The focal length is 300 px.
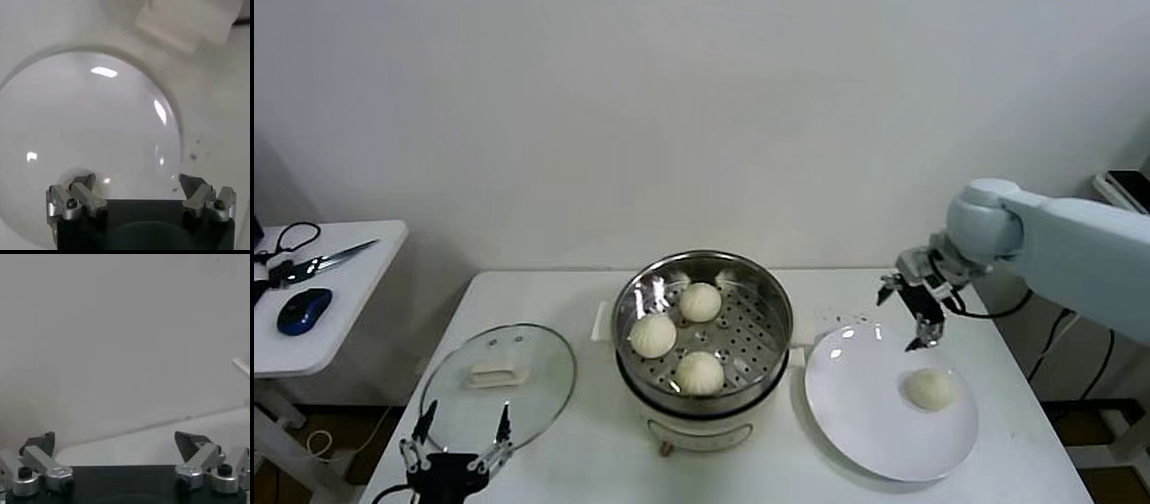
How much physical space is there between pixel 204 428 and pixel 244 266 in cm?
34.0

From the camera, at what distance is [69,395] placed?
0.698 meters

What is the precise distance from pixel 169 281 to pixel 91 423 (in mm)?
365

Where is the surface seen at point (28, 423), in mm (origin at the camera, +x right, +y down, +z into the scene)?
(-235, 106, 719)

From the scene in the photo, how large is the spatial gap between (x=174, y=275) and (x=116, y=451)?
15.33 inches

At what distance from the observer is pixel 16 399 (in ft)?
2.294

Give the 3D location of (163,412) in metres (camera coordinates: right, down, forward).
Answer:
(0.087, 0.078, 0.714)

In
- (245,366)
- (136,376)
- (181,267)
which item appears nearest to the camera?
(245,366)

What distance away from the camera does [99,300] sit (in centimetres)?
63.3

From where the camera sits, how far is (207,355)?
66.9 centimetres

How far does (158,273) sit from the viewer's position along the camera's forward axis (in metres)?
0.618

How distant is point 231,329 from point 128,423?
0.308 m

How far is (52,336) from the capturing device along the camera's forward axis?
0.656m

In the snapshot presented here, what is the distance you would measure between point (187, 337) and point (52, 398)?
1.098 ft

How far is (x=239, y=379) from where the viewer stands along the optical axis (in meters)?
0.686

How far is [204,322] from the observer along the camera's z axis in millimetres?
647

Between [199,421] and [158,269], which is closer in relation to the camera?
[158,269]

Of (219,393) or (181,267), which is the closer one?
(181,267)

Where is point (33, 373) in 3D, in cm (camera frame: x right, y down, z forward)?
(-21.2, -1.3, 68.1)

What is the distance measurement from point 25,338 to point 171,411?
373 millimetres

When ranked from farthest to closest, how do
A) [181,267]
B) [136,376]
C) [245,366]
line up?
[136,376] > [181,267] > [245,366]

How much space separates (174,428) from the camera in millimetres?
693

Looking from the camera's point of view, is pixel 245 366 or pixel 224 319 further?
pixel 224 319
